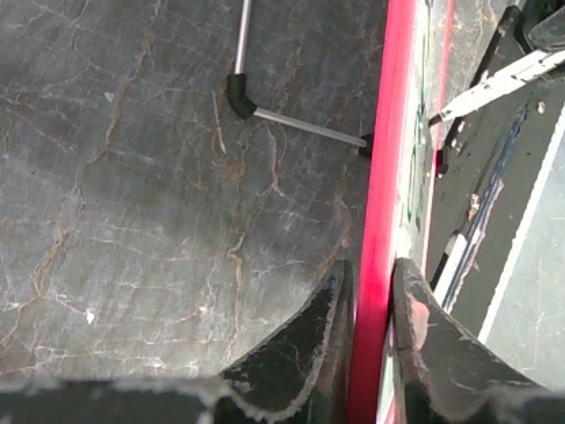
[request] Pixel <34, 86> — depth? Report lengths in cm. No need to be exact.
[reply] 28 cm
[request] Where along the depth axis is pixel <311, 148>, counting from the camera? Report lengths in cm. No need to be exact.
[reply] 37 cm
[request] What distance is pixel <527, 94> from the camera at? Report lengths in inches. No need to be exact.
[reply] 20 in
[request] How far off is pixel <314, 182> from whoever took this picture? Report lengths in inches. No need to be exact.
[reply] 15 in
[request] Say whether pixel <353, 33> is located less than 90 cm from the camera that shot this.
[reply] Yep
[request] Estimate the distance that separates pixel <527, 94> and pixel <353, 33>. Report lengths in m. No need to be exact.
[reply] 0.21 m
